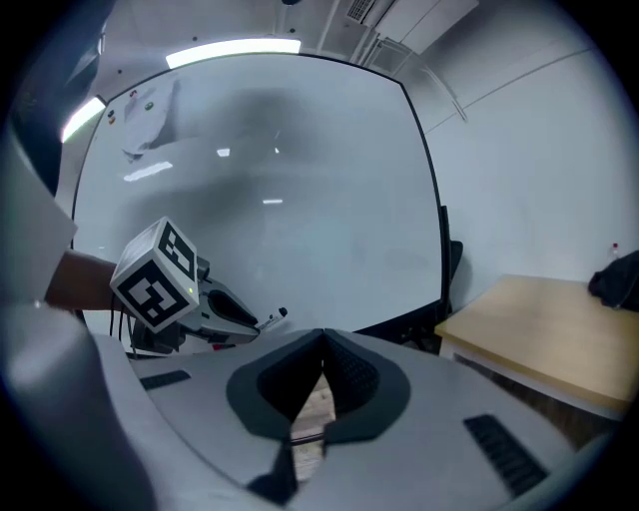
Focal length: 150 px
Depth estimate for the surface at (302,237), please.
The estimated depth of the surface at (302,237) from the camera is 298 mm.

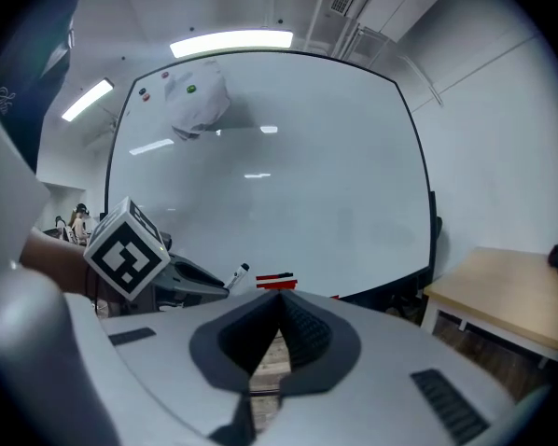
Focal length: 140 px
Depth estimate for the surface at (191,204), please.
The estimated depth of the surface at (191,204) from the camera is 321 mm.

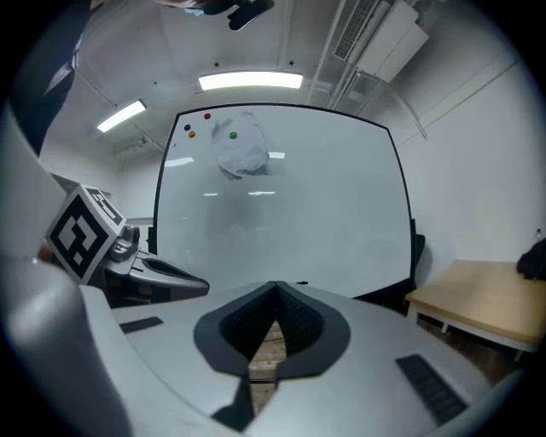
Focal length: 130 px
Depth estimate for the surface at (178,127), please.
The estimated depth of the surface at (178,127) from the camera is 453 mm.

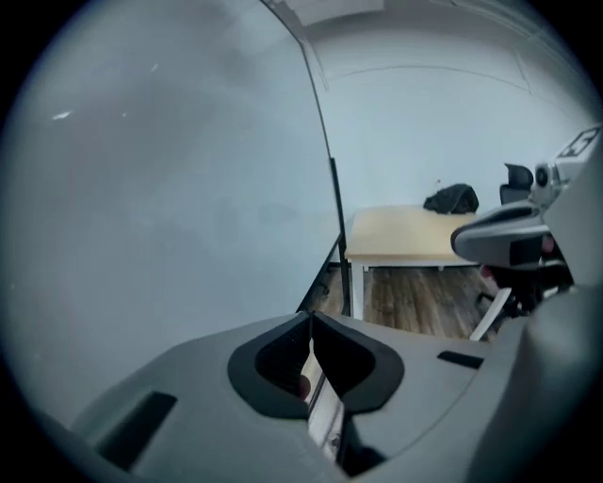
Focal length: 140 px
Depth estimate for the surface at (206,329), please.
The estimated depth of the surface at (206,329) from the camera is 112 mm.

